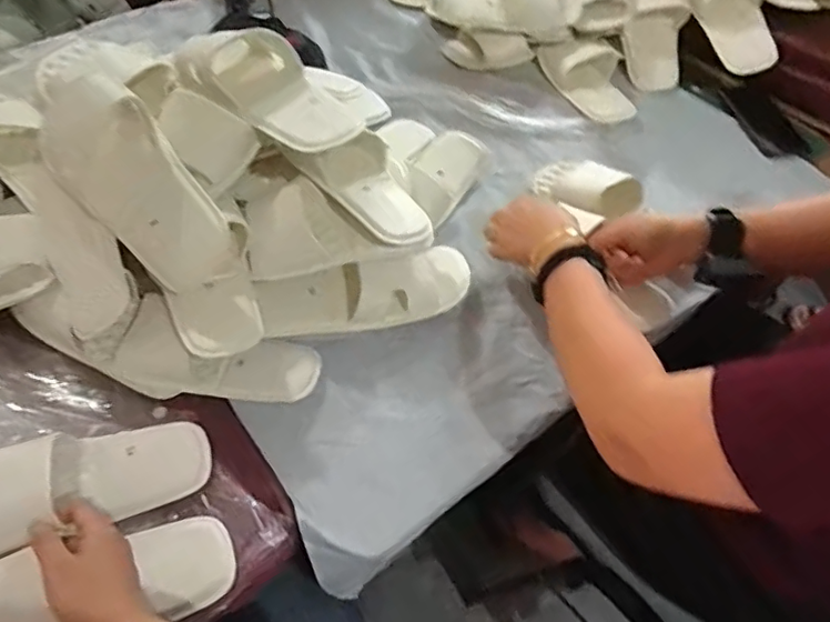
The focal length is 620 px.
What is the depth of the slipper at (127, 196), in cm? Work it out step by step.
Edge pixels: (61, 87), (202, 285)
Physical size parallel to the image plane ≈ 24.4 cm
Apparent size = √((202 − 61)² + (285 − 87)²) = 243 px
Depth = focal length × physical size ÷ apparent size = 620 × 24.4 ÷ 243 = 62.3 cm
